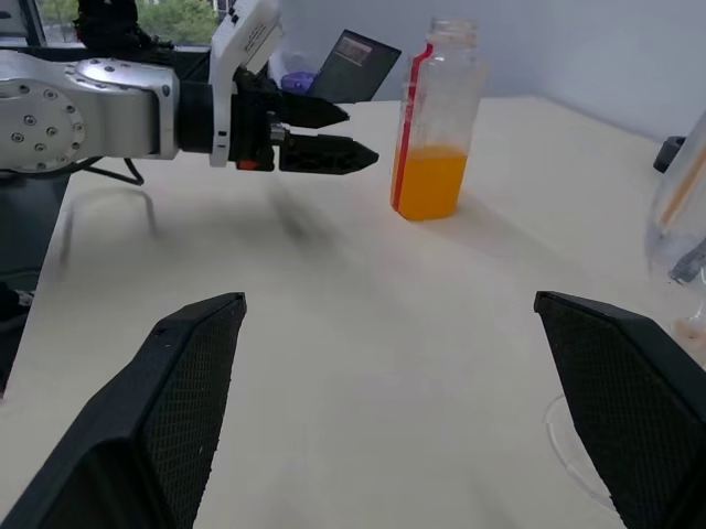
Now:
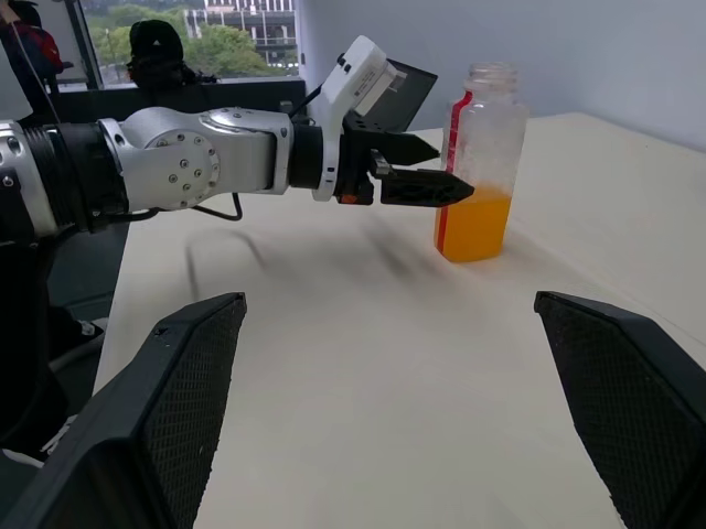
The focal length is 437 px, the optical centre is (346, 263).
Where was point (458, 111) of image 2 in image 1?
[418, 64]
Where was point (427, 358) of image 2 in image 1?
[379, 304]
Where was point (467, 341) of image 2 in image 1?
[419, 289]
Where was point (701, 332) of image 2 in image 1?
[635, 287]
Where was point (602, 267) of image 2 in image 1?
[550, 230]
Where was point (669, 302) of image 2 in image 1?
[608, 261]
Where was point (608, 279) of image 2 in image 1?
[554, 240]
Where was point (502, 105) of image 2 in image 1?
[461, 60]
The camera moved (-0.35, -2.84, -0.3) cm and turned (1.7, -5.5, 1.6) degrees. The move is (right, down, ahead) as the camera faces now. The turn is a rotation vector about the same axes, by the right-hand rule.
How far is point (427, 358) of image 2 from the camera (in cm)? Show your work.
In image 1: (379, 304)
Lens distortion: small
With the camera's turn undone = (379, 304) rotated by (-1.7, 5.5, -1.6) degrees = (423, 316)
Disparity in y = 316 − 358 = -42 px
Pixels from centre = 316 − 263 = 53 px
Depth = (focal length × move down − pixels from centre × move ahead) ÷ disparity = (437 × (-2.84) − 53 × (-0.3)) ÷ (-42) = (-1241.08 − (-15.9)) ÷ (-42) = -1225.18 ÷ (-42) = 29.2 cm
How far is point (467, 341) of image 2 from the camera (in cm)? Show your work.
In image 1: (419, 289)
Lens distortion: small
With the camera's turn undone = (419, 289) rotated by (-1.7, 5.5, -1.6) degrees = (464, 300)
Disparity in y = 300 − 341 = -41 px
Pixels from centre = 300 − 263 = 37 px
Depth = (focal length × move down − pixels from centre × move ahead) ÷ disparity = (437 × (-2.84) − 37 × (-0.3)) ÷ (-41) = (-1241.08 − (-11.1)) ÷ (-41) = -1229.98 ÷ (-41) = 30.0 cm
